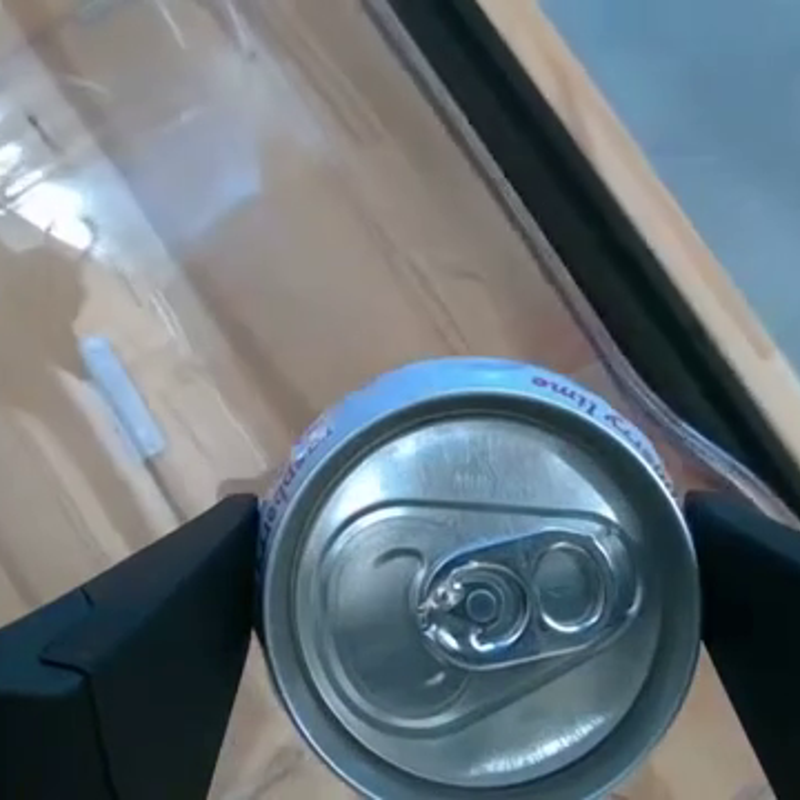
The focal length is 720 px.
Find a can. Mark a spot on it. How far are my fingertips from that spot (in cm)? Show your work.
Where the fingertips would meet: at (481, 524), depth ≈ 10.9 cm
Can: at (478, 574), depth ≈ 9.2 cm
Forward = object depth - fingertip depth = 9.2 - 10.9 = -1.7 cm
Right of the fingertips ≈ -0.2 cm
Down from the fingertips ≈ 0.3 cm
Distance = sqrt(forward^2 + right^2 + down^2) = sqrt((-1.7)^2 + (-0.2)^2 + 0.3^2) = 1.7 cm
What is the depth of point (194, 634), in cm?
7.9
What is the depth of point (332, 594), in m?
0.092
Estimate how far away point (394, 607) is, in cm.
9.2
